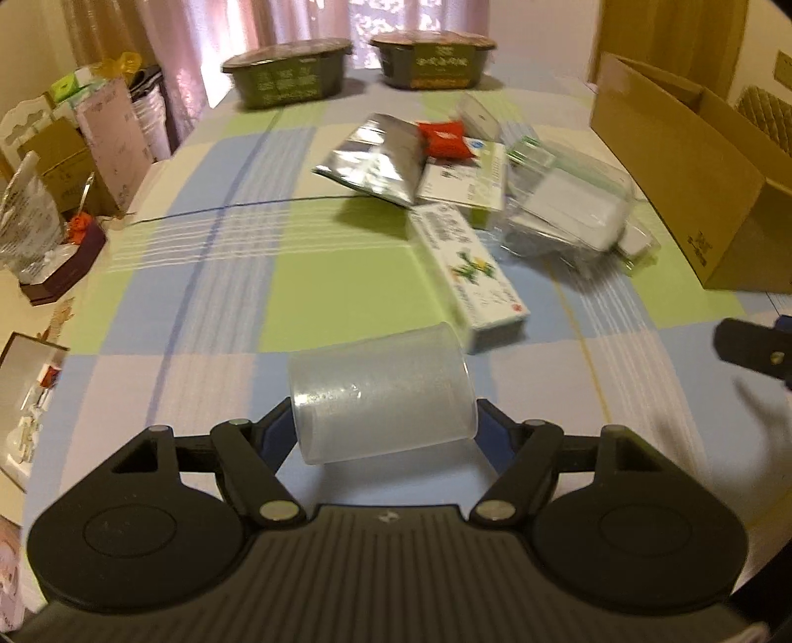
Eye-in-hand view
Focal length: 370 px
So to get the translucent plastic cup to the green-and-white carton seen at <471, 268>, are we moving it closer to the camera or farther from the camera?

farther

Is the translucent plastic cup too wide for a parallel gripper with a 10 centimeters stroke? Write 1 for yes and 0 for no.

0

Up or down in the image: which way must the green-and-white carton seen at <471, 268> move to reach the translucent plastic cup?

down

